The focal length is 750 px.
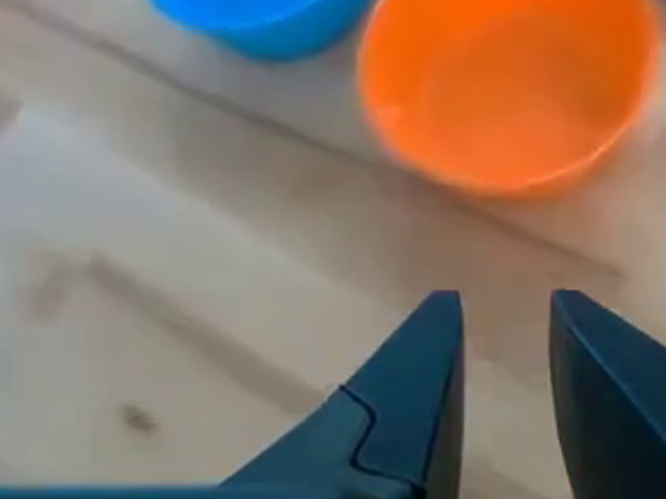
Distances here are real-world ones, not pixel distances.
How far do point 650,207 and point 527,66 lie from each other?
0.085 meters

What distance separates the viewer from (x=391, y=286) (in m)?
0.323

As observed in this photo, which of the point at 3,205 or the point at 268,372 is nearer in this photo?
the point at 268,372

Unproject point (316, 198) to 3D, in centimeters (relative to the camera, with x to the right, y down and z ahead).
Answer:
(-0.6, -2.3, 34.8)

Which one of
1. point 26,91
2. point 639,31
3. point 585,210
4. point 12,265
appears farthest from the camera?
point 26,91

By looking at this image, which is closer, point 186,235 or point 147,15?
point 186,235

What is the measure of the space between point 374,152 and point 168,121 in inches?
4.39

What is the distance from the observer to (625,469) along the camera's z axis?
0.252 ft

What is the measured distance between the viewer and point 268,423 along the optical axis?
0.322 meters

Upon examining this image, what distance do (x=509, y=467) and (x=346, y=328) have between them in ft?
0.286

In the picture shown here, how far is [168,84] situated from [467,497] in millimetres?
250

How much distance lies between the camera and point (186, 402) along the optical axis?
0.338 m

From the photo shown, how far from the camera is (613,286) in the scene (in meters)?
0.290

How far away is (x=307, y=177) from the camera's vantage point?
35.4 centimetres

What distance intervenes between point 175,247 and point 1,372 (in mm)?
97

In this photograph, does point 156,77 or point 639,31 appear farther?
point 156,77

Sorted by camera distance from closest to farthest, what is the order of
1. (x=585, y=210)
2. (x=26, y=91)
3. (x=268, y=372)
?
(x=585, y=210) → (x=268, y=372) → (x=26, y=91)

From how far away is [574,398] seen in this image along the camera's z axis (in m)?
0.093

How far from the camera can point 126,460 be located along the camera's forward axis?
13.33 inches

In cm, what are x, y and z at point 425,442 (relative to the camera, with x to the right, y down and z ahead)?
(0.8, 1.7, 6.6)

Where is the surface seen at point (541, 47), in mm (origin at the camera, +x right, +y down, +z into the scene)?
(93, -90, 325)

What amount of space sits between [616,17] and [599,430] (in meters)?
0.252

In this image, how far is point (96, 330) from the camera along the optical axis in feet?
1.197
